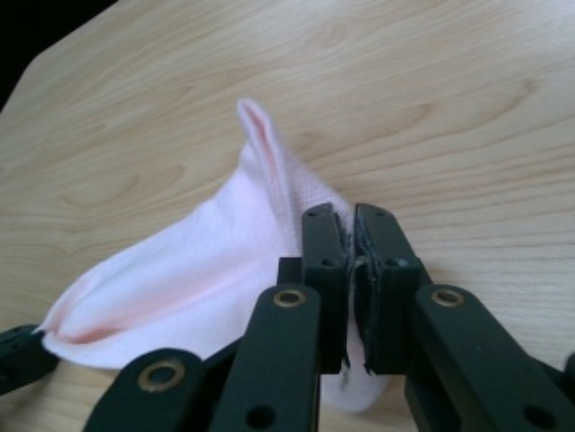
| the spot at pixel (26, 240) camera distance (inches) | 11.9 |
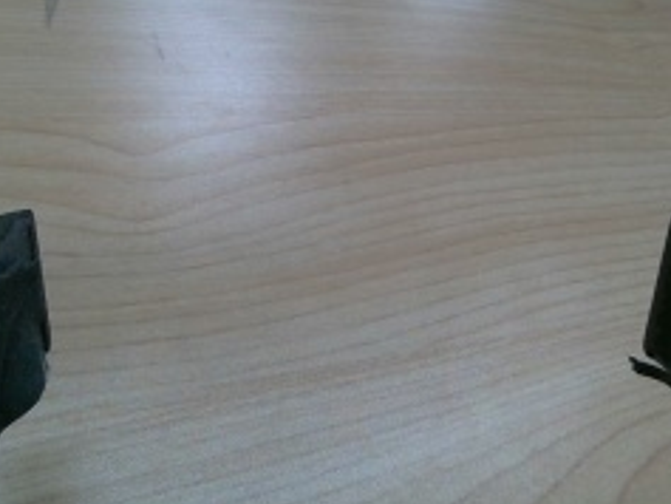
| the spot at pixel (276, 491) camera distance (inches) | 4.6 |
